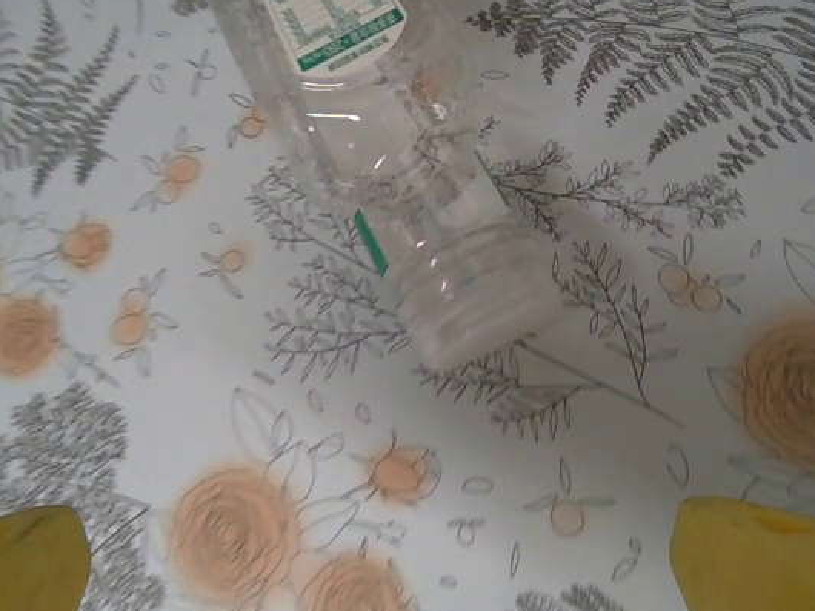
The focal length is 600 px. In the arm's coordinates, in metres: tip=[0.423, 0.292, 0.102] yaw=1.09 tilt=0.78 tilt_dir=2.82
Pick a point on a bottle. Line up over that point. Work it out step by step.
Bottle: pixel (355, 63)
Where the gripper would land: (424, 518)
Gap right in the image ≈ -0.008 m
Gap up in the image ≈ 0.108 m
Image right, in the arm's axes = (cos(yaw), sin(yaw)) = (cos(1.09), sin(1.09)) = (0.462, 0.887)
Image up, in the arm's axes = (-sin(yaw), cos(yaw)) = (-0.887, 0.462)
Move = gap right × image right + gap up × image up = -0.008 × (0.462, 0.887) + 0.108 × (-0.887, 0.462) = (-0.099, 0.043) m
New position = tip + move = (0.423, 0.292) + (-0.099, 0.043) = (0.324, 0.335) m
Length of the move = √((-0.099)² + 0.043²) = 0.108 m
Lined up before moving (within 0.02 m)? 0.108 ≥ 0.02, so no
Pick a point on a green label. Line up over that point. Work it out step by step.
Green label: pixel (362, 225)
Where the gripper would land: (424, 518)
Gap right in the image ≈ -0.011 m
Gap up in the image ≈ 0.075 m
Image right, in the arm's axes = (cos(yaw), sin(yaw)) = (cos(1.09), sin(1.09)) = (0.462, 0.887)
Image up, in the arm's axes = (-sin(yaw), cos(yaw)) = (-0.887, 0.462)
Move = gap right × image right + gap up × image up = -0.011 × (0.462, 0.887) + 0.075 × (-0.887, 0.462) = (-0.072, 0.025) m
New position = tip + move = (0.423, 0.292) + (-0.072, 0.025) = (0.351, 0.317) m
Length of the move = √((-0.072)² + 0.025²) = 0.076 m
Lined up before moving (within 0.02 m)? 0.076 ≥ 0.02, so no
